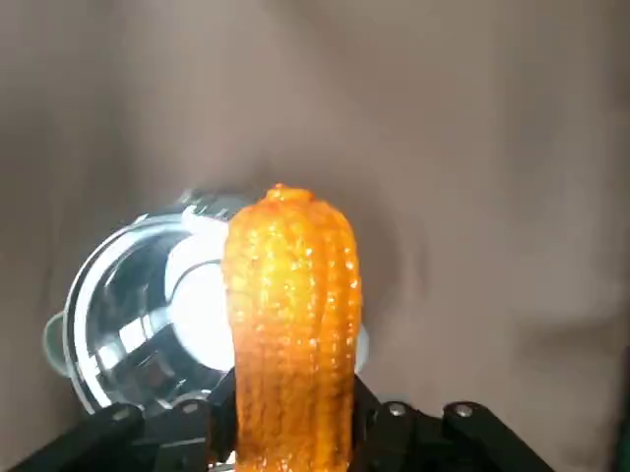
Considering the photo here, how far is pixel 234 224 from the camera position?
0.431 ft

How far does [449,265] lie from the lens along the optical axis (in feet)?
1.379

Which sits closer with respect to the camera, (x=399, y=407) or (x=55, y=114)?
(x=399, y=407)

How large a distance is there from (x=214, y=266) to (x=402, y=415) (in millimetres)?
332

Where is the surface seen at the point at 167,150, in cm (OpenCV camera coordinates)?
(-17.6, -10.3, 45.0)

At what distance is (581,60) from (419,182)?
19.2 cm

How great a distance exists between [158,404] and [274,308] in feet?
1.164

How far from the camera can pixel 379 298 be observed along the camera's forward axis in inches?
17.22

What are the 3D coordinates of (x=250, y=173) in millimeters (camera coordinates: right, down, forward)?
(-76, -74, 439)

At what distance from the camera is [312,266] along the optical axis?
118 mm

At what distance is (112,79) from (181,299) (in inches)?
10.77

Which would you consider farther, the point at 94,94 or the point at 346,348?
the point at 94,94

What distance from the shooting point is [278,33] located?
413mm

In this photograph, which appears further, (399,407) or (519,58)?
(519,58)

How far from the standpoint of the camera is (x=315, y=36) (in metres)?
0.408

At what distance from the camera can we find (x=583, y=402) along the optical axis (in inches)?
16.48

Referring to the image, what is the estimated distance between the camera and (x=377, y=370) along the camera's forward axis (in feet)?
1.477

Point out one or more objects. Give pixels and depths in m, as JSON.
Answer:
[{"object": "corn", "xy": [290, 325], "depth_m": 0.119}]
